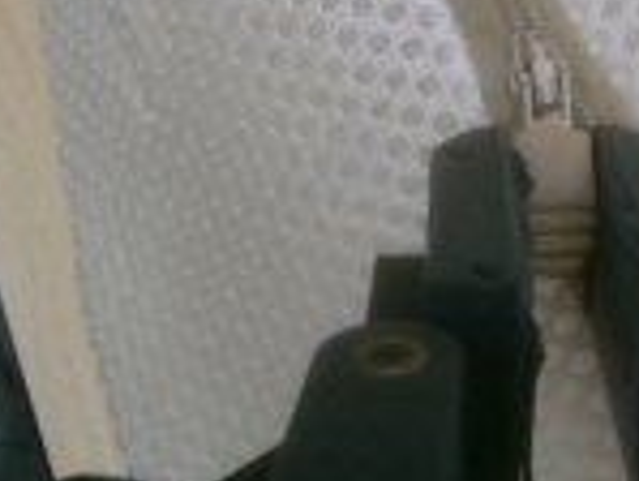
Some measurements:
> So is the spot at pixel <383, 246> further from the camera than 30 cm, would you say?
no
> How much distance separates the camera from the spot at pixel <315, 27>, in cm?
11.0 cm
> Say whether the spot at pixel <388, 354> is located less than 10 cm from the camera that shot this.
yes
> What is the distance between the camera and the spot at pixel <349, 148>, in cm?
10.8 cm
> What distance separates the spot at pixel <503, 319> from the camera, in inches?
2.9 in
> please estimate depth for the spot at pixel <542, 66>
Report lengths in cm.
10.1 cm
